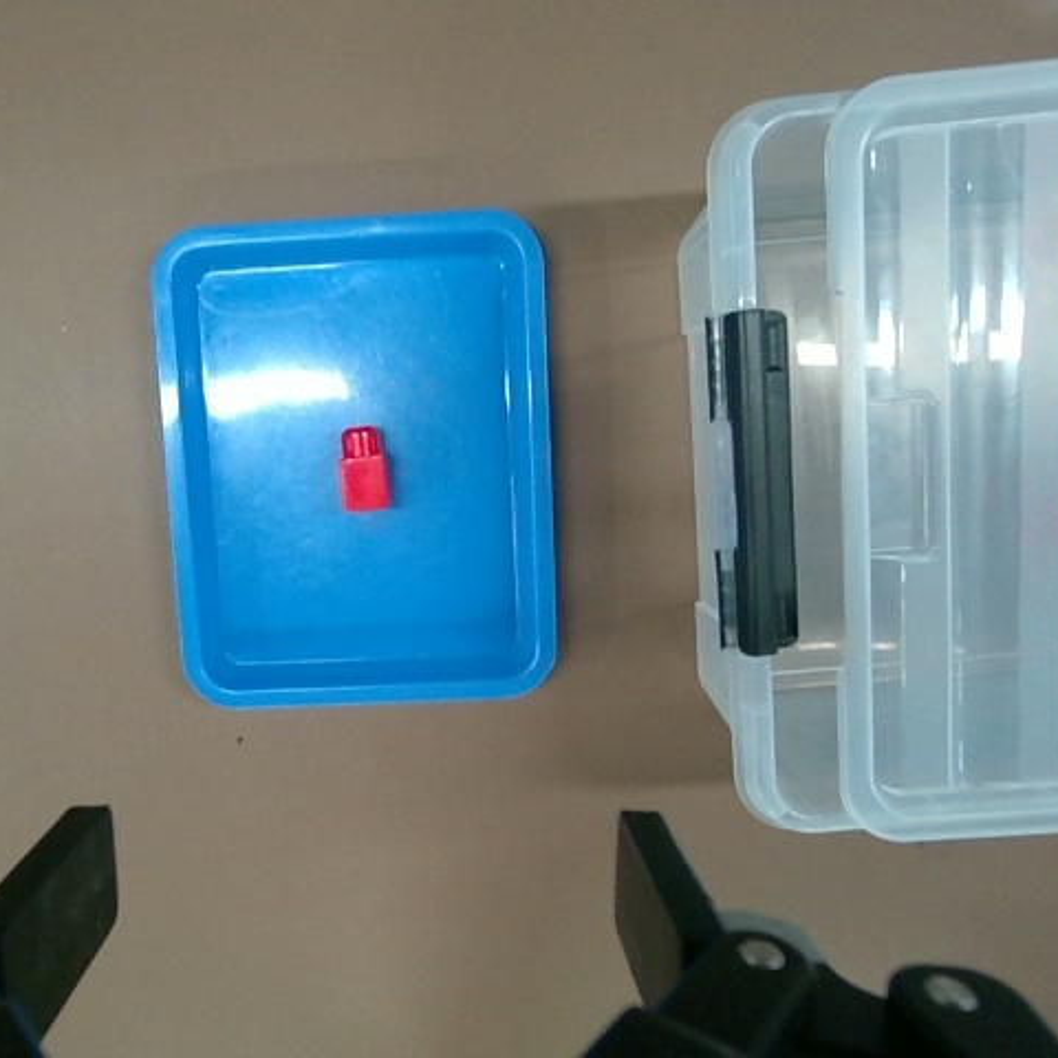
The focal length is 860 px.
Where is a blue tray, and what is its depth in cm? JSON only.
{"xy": [307, 331], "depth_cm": 60.2}
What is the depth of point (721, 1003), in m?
0.10
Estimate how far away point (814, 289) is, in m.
0.59
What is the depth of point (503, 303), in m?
0.60
